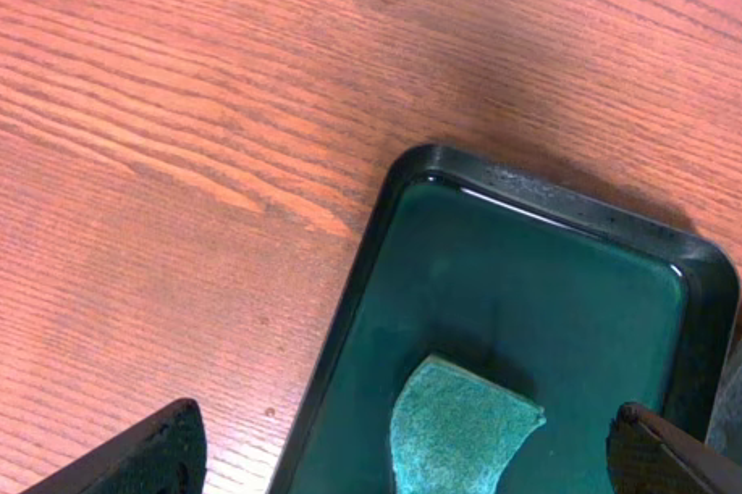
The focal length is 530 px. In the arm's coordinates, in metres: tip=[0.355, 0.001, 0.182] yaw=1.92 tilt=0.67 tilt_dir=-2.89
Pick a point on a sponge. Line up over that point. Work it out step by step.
Sponge: pixel (451, 447)
Spot straight below the gripper: (376, 383)
Gap right in the image ≈ 0.036 m
Gap up in the image ≈ -0.028 m
Image right, in the arm's axes = (cos(yaw), sin(yaw)) = (cos(1.92), sin(1.92)) = (-0.342, 0.940)
Image up, in the arm's axes = (-sin(yaw), cos(yaw)) = (-0.940, -0.342)
Move = gap right · image right + gap up · image up = 0.036 · (-0.342, 0.940) + (-0.028) · (-0.940, -0.342) = (0.014, 0.043) m
Target = tip + move = (0.355, 0.001) + (0.014, 0.043) = (0.369, 0.044) m
Length of the move = √(0.014² + 0.043²) = 0.045 m
Lined up already (within 0.02 m)? 0.045 ≥ 0.02, so no
